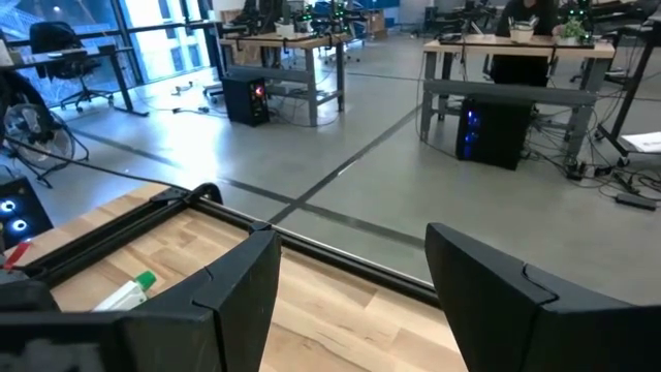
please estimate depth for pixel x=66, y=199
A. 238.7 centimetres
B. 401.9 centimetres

A

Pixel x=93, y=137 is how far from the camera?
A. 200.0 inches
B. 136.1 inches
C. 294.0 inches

B

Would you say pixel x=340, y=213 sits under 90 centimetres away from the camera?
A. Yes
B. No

B

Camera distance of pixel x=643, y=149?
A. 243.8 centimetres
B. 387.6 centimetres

A

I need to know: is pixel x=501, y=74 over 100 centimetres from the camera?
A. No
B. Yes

B

